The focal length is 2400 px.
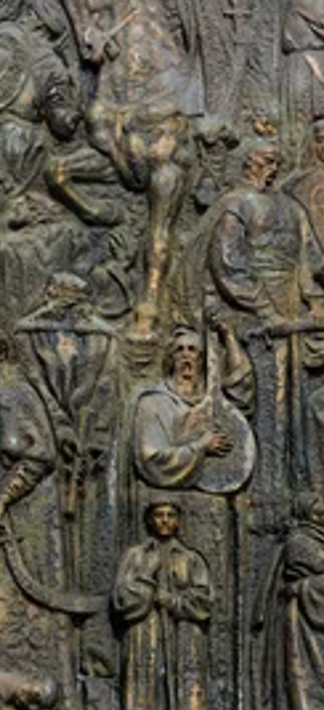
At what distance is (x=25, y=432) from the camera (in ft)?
26.7

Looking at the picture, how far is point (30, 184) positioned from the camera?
8.52m

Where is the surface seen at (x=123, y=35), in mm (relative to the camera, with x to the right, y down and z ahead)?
(-139, -1147, 8604)

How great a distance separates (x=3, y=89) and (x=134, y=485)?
5.00ft

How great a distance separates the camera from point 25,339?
8.30 meters

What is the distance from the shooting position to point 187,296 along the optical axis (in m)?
8.38

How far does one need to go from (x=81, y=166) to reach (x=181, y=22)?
68 centimetres

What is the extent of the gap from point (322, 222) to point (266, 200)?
0.71 feet

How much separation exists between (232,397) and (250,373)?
0.11 m

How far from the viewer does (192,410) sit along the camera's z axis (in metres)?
8.20

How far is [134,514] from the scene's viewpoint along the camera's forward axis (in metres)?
8.11

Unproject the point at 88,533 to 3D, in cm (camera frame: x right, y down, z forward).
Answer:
(-24, 60, 812)

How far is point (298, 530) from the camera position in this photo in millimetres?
8127

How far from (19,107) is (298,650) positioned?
215 centimetres

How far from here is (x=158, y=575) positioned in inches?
315

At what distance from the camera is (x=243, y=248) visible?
8387 millimetres

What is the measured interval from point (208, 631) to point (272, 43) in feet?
7.03

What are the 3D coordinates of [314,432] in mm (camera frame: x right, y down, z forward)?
(521, 262, 8245)
